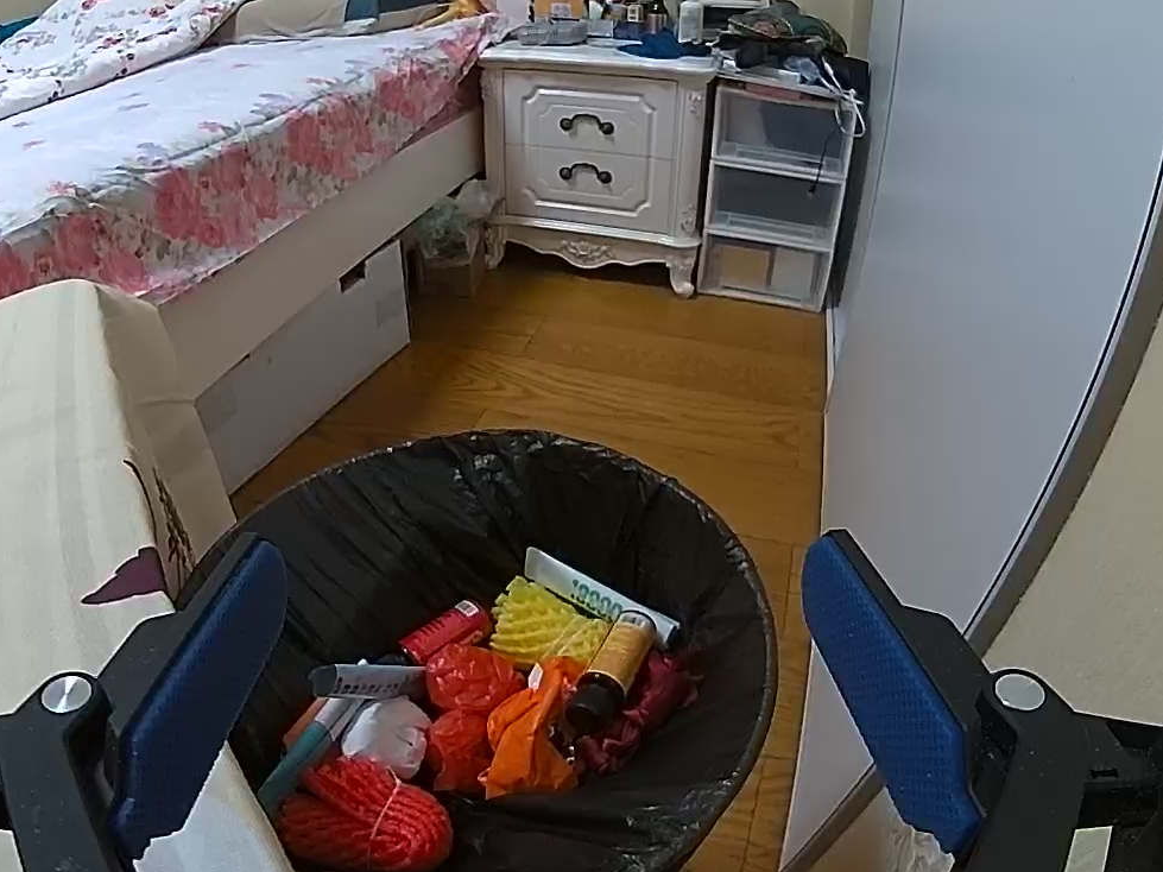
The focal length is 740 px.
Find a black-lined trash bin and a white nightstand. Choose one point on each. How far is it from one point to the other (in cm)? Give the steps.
Black-lined trash bin: at (396, 534), depth: about 37.5 cm
White nightstand: at (593, 137), depth: about 159.5 cm
Offset across the image: about 59.9 cm
Depth offset = 159.5 - 37.5 = 122.0 cm
Straight-line distance = sqrt(offset across the image^2 + depth offset^2) = sqrt(59.9^2 + 122.0^2) = 135.9 cm
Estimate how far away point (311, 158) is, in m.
1.087
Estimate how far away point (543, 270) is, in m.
1.828
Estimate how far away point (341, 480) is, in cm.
37.9
